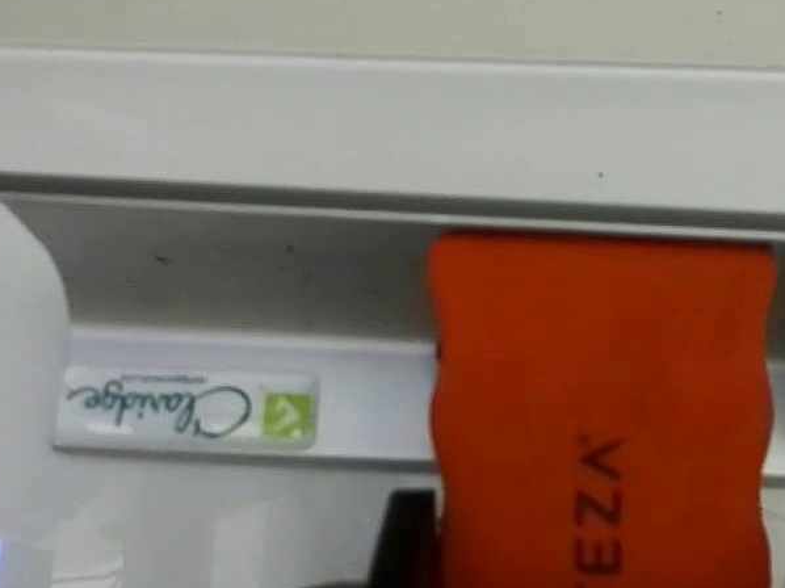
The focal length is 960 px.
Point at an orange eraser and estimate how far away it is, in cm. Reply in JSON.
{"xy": [600, 389], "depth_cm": 15.1}
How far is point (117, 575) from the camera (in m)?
0.195
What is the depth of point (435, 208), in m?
0.149
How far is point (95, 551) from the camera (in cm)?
19.5
